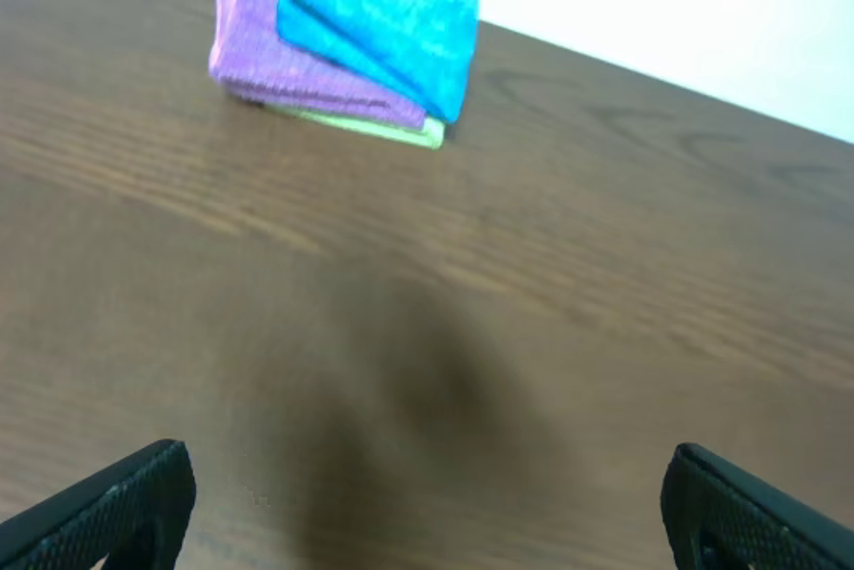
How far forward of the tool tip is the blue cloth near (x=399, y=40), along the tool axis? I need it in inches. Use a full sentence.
Along the gripper's pointing direction, the blue cloth near (x=399, y=40) lies ahead of the fingertips by 13.3 inches.
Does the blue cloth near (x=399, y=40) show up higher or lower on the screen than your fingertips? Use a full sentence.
The blue cloth near (x=399, y=40) is higher in the shot.
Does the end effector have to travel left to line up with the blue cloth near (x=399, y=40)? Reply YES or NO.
YES
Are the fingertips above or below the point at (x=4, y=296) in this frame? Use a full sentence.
The fingertips appear below the point at (x=4, y=296) in the frame.
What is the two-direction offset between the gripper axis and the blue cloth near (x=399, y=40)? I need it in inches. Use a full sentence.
The sideways and vertical offset from the gripper's axis to the blue cloth near (x=399, y=40) is 0.7 inches to the left and 2.7 inches up.
